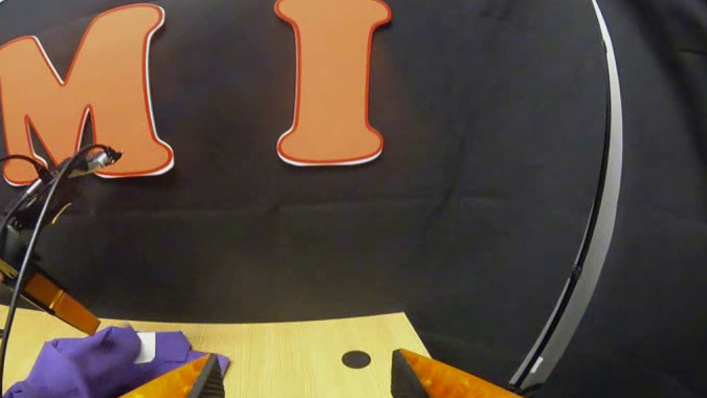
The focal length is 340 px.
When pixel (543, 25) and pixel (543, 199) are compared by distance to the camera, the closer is pixel (543, 25).
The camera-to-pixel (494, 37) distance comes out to 0.482 m.
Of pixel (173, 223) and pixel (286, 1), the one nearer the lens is pixel (286, 1).
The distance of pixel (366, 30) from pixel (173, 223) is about 0.453 m.
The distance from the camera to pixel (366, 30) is 0.433 m.
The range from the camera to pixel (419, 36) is 0.457 m.
